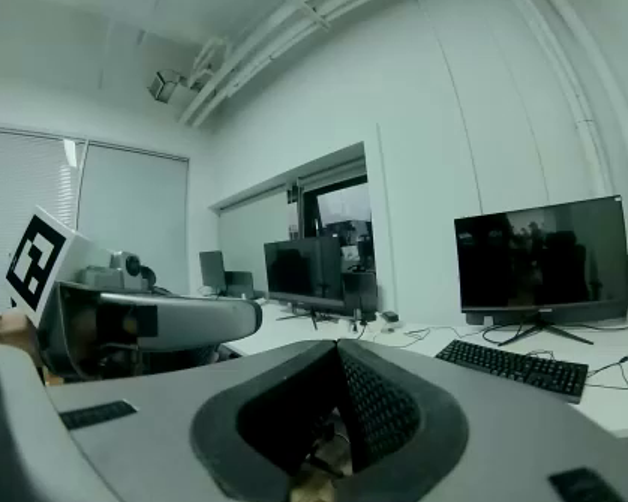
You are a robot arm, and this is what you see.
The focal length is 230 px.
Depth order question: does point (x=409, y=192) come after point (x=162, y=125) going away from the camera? no
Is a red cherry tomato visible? no
